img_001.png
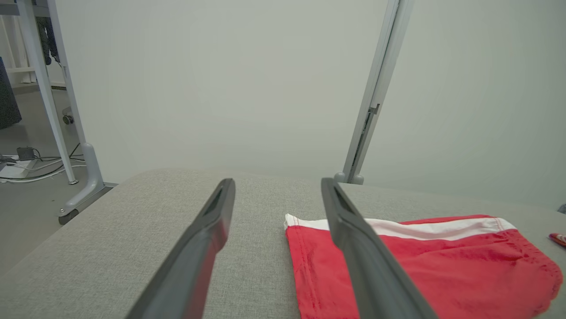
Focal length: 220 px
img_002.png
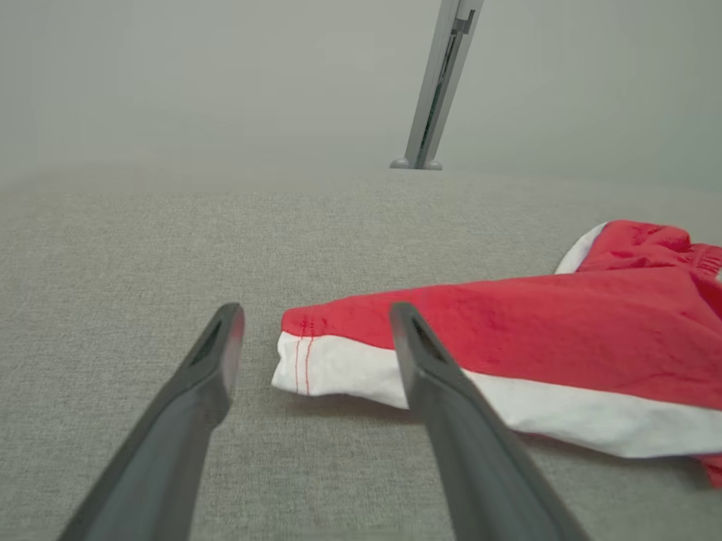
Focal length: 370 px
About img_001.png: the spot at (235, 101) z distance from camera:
27.1 in
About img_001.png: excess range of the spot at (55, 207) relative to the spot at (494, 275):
24.5 in
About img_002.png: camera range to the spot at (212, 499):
5.9 in
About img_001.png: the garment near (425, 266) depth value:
9.3 in
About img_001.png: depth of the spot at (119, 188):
14.6 in
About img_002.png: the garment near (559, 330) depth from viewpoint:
7.5 in
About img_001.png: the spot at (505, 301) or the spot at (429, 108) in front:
The spot at (505, 301)
